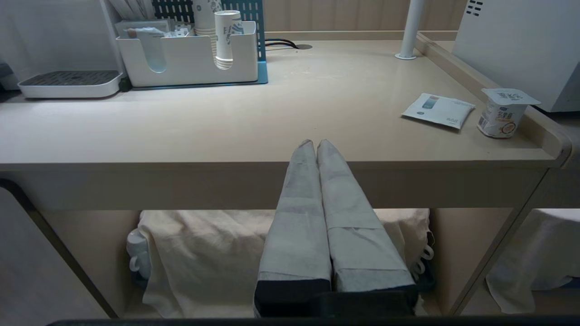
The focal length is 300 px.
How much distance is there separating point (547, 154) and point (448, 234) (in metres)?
0.32

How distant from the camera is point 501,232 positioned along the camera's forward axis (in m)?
0.52

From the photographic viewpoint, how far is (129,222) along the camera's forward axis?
0.75m

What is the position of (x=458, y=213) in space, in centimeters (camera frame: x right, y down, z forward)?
(37.1, 10.2, 64.4)

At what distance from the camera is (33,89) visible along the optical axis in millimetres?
587

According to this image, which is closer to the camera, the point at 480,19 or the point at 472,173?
the point at 472,173

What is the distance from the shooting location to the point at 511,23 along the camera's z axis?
1.825 feet

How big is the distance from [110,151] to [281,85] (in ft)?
1.17

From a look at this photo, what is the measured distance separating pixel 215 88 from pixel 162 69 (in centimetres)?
11.5

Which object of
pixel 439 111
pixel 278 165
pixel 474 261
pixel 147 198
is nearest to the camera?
pixel 278 165

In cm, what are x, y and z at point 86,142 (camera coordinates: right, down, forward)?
(-31.8, -3.9, 46.1)

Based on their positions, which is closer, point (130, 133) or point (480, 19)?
point (130, 133)

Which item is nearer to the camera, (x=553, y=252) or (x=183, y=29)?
(x=183, y=29)

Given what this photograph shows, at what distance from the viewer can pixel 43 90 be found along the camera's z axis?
1.929ft

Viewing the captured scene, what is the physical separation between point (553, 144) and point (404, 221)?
335mm

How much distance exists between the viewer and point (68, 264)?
55.6cm

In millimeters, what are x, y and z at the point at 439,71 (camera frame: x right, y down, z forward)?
(362, -233, 710)

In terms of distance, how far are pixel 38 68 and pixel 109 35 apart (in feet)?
0.62

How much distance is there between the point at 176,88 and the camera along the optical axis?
63.7 cm

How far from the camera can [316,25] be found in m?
0.94

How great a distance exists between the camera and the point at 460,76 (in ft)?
2.11

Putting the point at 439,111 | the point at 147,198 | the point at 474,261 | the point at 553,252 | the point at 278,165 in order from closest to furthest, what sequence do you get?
the point at 278,165 → the point at 147,198 → the point at 439,111 → the point at 474,261 → the point at 553,252

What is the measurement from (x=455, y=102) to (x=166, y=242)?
2.286 feet
